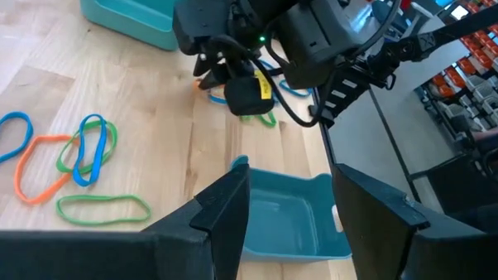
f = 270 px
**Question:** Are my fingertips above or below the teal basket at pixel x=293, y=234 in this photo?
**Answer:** In the photo, the fingertips are above the teal basket at pixel x=293, y=234.

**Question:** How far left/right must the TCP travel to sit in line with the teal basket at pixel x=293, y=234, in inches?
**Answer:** Something like 0.9 in to the right.

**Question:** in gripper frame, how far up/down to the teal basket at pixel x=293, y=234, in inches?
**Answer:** Move the gripper 6.9 in down.

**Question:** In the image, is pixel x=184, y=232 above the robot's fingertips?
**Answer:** No.

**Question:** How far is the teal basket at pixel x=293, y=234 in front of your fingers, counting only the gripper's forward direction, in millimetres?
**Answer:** Something like 173 mm.

